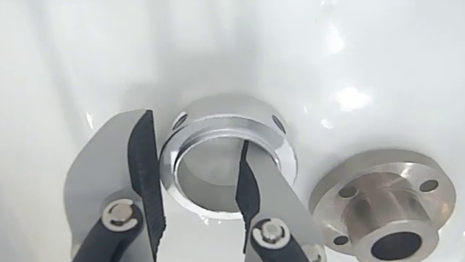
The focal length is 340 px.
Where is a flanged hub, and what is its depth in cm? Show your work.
Location: (385, 202)
Opposite edges: (356, 258), (405, 150)
Span in the image = √((405 − 356)² + (258 − 150)²) = 119 px
Real span ≈ 4.6 cm
Depth = focal length × real span / span in the image = 340 × 4.6 / 119 = 13.1 cm
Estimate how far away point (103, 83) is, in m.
0.12
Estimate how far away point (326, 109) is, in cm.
12.1
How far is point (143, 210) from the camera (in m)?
0.09
